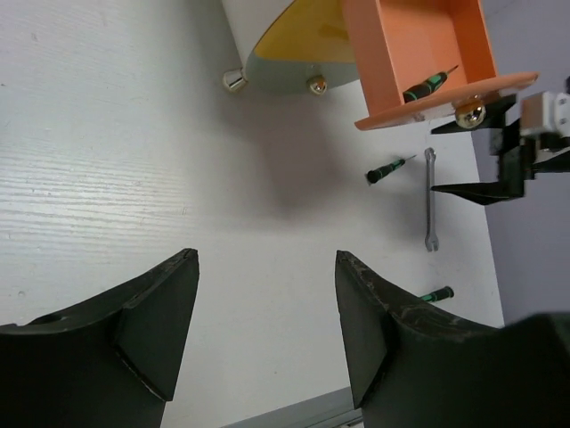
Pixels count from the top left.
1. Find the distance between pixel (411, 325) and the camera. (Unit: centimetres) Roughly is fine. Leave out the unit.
7
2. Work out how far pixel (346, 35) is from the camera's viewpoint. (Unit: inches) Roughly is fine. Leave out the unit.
12
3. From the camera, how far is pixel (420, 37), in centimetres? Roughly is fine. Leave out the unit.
32
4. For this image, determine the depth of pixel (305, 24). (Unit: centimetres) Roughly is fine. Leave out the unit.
28
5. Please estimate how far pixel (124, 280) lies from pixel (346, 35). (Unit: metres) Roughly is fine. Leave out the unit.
0.29
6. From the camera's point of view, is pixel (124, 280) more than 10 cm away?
Yes.
